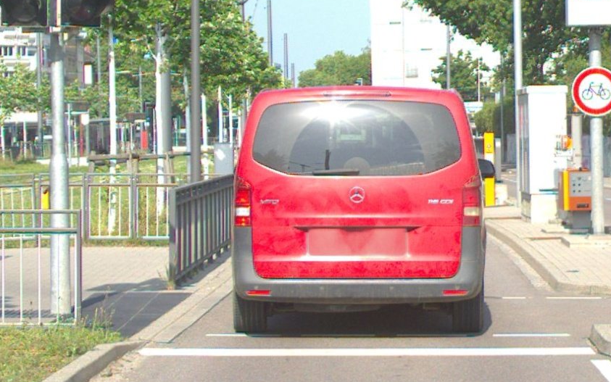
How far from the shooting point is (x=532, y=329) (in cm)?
1897

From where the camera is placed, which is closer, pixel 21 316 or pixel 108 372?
pixel 108 372

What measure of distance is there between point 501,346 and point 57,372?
4061 mm

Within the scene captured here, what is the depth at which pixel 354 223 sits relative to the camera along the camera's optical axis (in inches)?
683

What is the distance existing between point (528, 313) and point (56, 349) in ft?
18.1

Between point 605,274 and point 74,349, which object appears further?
point 605,274

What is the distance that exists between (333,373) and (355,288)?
1708mm

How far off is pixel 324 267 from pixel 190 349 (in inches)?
43.1

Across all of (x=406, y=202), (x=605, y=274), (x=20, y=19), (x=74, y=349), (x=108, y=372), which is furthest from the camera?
(x=605, y=274)

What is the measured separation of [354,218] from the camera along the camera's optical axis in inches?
684

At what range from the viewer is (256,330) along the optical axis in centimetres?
1776

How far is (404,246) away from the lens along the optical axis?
17.5m

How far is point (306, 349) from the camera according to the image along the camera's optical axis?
1756 cm

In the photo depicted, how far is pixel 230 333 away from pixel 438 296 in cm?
211

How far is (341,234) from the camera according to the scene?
1736 centimetres

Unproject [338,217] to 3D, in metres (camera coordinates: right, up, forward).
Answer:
(0.23, -0.19, 17.37)

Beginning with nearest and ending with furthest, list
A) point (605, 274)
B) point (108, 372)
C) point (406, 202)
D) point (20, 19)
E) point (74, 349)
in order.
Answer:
point (108, 372) → point (74, 349) → point (406, 202) → point (20, 19) → point (605, 274)

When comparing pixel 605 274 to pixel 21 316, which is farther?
pixel 605 274

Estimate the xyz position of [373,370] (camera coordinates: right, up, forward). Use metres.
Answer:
(0.44, -1.14, 15.99)

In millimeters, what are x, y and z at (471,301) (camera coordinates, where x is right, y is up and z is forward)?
(1159, -767, 17302)

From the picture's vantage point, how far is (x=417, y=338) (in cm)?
1832

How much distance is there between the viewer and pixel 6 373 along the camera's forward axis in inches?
584

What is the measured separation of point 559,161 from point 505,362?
22773 mm
